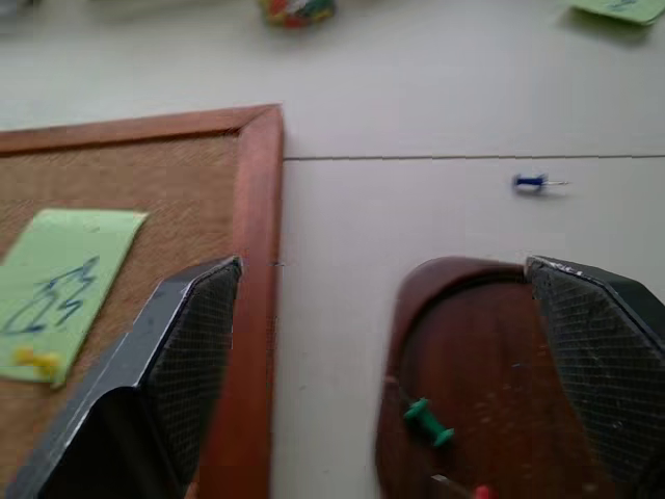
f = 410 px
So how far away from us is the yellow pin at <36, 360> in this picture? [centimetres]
approximately 14.0 centimetres
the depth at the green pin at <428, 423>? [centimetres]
approximately 11.6 centimetres
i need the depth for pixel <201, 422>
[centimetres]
approximately 7.2 centimetres
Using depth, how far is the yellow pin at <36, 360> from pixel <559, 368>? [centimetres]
approximately 16.0 centimetres
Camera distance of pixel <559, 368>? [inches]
approximately 3.4 inches
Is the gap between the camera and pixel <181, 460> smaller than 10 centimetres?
yep
